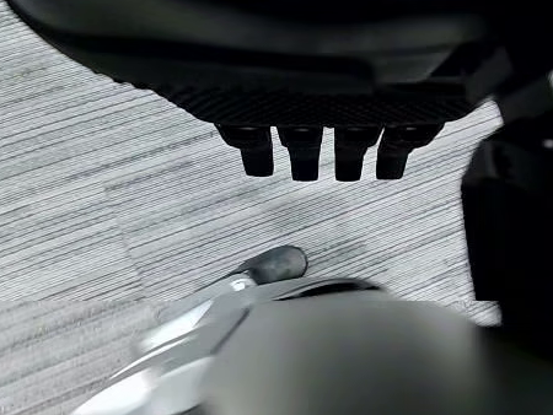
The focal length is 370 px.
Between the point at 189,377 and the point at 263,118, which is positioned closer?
the point at 263,118

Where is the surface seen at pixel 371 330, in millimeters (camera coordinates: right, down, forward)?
(23, 29, 85)

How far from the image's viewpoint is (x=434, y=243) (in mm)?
592

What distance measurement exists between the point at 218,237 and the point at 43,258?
24.8 centimetres

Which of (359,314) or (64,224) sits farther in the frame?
(64,224)

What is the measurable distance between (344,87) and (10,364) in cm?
69.1

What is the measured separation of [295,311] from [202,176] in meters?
0.508

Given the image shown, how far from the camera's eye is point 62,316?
1.907ft

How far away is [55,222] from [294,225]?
348 millimetres

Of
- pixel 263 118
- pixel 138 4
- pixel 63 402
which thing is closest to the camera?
pixel 138 4

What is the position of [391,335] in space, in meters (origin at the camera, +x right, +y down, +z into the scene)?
(0.022, 0.025, 0.069)

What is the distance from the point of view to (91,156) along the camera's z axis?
0.605 m

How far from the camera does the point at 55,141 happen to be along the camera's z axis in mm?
607

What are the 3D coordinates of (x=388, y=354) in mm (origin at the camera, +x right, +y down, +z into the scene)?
(18, 24, 58)

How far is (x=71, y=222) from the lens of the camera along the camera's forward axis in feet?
1.947

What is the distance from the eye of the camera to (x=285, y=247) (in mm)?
519

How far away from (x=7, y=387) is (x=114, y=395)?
56.1cm

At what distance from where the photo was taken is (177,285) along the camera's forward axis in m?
0.578

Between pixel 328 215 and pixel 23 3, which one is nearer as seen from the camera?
pixel 23 3

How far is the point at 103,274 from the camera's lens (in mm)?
585

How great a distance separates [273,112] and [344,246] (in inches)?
20.49

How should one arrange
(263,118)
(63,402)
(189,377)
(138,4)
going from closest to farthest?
(138,4)
(263,118)
(189,377)
(63,402)

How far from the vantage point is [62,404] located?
0.570 metres
